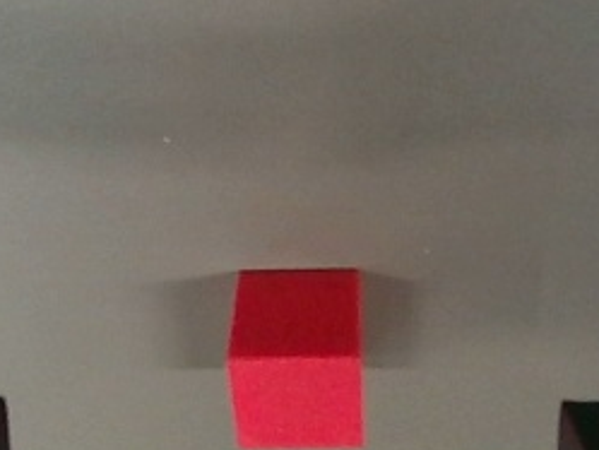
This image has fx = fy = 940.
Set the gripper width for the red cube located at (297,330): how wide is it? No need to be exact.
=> 3 centimeters.
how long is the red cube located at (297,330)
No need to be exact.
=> 5 centimeters.
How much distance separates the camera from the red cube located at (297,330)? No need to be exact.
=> 24 centimeters.
